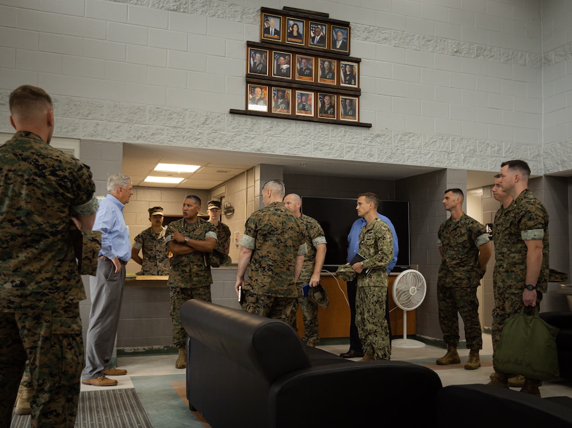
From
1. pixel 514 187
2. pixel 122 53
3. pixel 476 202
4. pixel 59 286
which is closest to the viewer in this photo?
pixel 59 286

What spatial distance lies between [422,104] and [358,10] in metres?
1.41

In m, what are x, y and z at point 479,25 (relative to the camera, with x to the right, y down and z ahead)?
(2.60, -2.55, 7.22)

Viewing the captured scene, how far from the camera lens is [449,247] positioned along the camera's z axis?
568 centimetres

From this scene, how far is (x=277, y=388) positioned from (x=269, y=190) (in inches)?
106

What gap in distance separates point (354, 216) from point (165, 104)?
3128 mm

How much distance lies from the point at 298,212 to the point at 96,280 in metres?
2.20

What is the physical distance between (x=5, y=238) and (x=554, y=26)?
749 cm

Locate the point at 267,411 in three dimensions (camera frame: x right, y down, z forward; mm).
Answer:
(-76, 827, 2258)

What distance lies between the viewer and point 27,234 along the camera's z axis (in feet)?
7.12

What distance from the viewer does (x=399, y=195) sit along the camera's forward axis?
8198 mm

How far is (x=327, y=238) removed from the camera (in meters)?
7.44

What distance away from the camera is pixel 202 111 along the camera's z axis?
19.3 ft

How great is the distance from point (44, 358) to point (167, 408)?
1860mm

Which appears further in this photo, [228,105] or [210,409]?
[228,105]

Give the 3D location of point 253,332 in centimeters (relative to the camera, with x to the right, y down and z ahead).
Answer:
(-14, 50, 228)

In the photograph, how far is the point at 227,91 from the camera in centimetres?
600

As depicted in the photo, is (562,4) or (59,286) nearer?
(59,286)

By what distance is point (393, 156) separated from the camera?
668 cm

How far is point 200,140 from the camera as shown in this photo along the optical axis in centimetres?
588

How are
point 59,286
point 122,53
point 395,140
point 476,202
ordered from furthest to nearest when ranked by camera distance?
1. point 476,202
2. point 395,140
3. point 122,53
4. point 59,286

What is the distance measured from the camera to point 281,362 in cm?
227

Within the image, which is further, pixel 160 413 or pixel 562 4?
pixel 562 4
